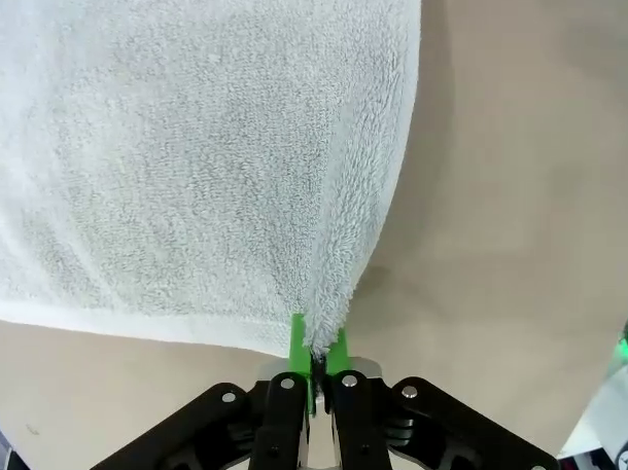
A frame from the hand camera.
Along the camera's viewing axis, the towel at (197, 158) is 148 millimeters out.
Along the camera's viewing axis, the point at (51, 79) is 138 millimeters out.
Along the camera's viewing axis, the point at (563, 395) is 188 millimeters out.
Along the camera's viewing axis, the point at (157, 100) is 140 millimeters out.
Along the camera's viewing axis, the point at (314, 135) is 139 millimeters out.
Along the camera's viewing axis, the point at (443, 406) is 93 millimeters out.
